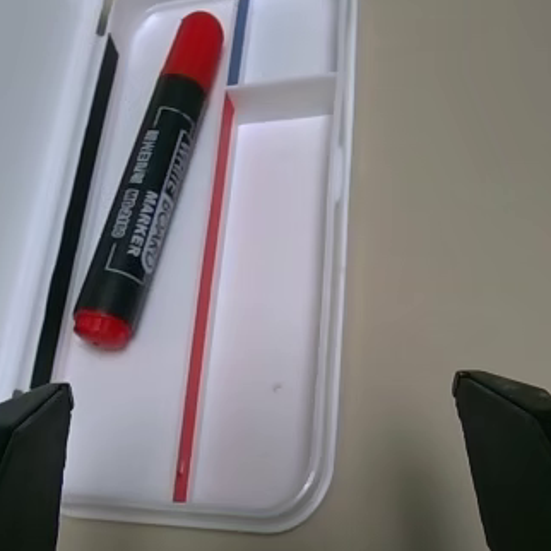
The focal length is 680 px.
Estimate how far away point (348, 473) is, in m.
0.18
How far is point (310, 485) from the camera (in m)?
0.17
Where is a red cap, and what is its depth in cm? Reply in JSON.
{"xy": [197, 45], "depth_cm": 22.8}
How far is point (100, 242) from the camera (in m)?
0.20
